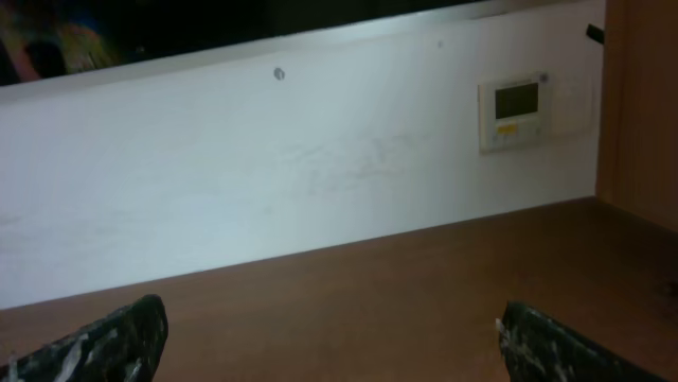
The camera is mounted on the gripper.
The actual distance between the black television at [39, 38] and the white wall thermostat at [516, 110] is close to 32.2 inches.
